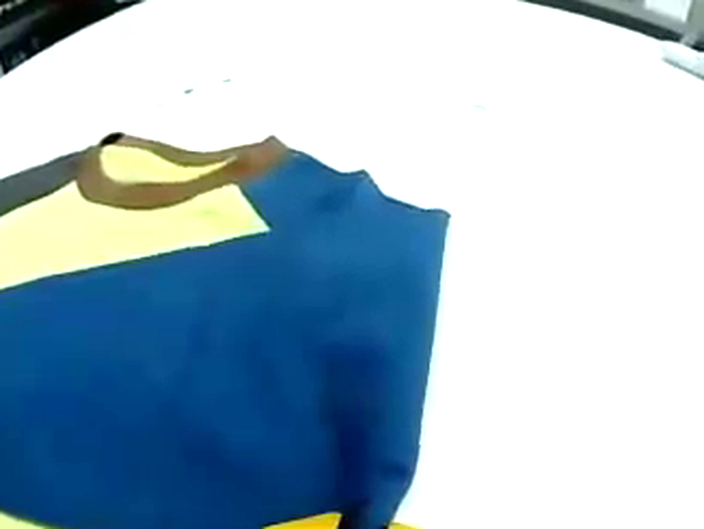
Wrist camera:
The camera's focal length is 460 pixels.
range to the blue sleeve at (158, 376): 14.4 centimeters
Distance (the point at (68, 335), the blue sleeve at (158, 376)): 5.0 centimeters
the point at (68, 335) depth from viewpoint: 15.6 centimeters
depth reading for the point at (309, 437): 12.9 centimeters
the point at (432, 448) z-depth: 13.6 centimeters
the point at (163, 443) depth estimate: 12.7 centimeters
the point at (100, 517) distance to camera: 11.0 centimeters
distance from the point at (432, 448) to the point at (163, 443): 8.7 centimeters
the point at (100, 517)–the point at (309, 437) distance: 7.3 centimeters
